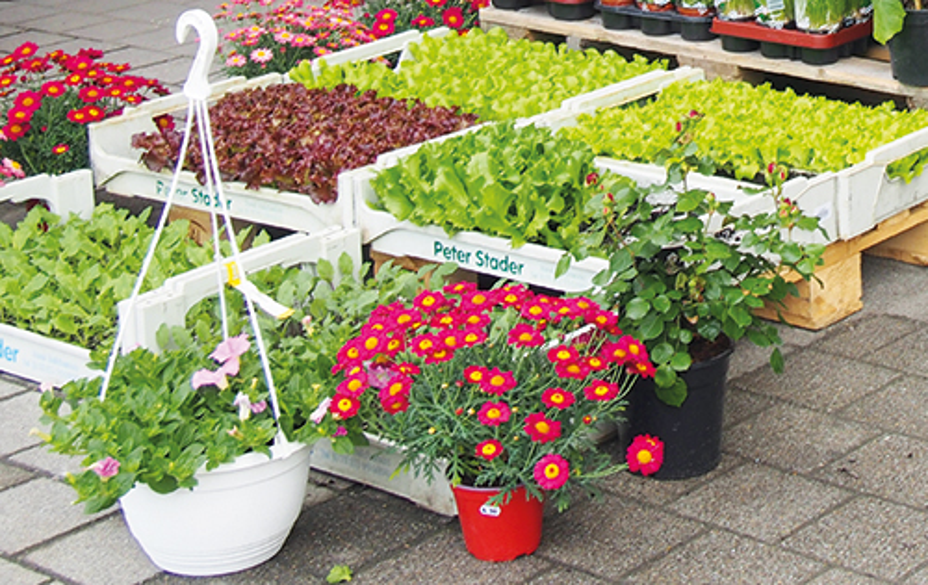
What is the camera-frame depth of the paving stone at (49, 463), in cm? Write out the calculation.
Opposite edges: (9, 458), (80, 468)
Actual size across the view: about 20.1 cm
Size in pixels = sqrt((80 - 9)^2 + (468 - 458)^2) = 72 px
Focal length: about 1370 px
Depth = focal length * actual size / size in pixels = 1370 * 20.1 / 72 = 382.5 cm
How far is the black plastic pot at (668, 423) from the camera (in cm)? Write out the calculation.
Opposite edges: (692, 364), (692, 478)
Actual size across the view: about 29.5 cm
Size in pixels = 478 - 364 = 114 px
Depth = focal length * actual size / size in pixels = 1370 * 29.5 / 114 = 354.5 cm
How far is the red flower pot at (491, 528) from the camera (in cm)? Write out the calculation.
Opposite edges: (457, 516), (543, 516)
Actual size across the view: about 20.1 cm
Size in pixels = 543 - 457 = 86 px
Depth = focal length * actual size / size in pixels = 1370 * 20.1 / 86 = 320.2 cm
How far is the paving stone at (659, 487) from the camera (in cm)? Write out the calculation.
Opposite edges: (603, 486), (738, 464)
Actual size across the view: about 36.1 cm
Size in pixels = sqrt((738 - 603)^2 + (486 - 464)^2) = 137 px
Depth = focal length * actual size / size in pixels = 1370 * 36.1 / 137 = 361.0 cm
